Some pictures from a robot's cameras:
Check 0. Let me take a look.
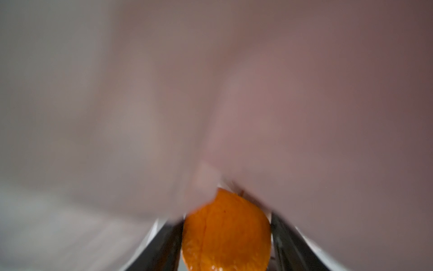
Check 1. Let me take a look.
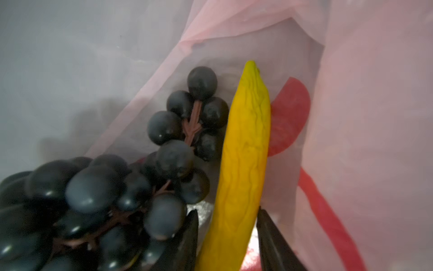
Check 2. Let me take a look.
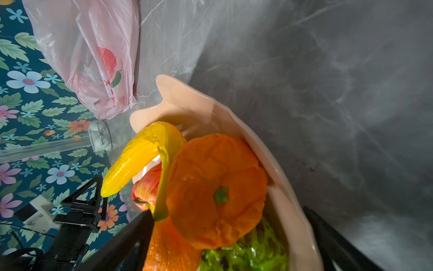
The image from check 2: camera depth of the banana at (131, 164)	18 centimeters
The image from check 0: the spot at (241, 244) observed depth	8 centimeters
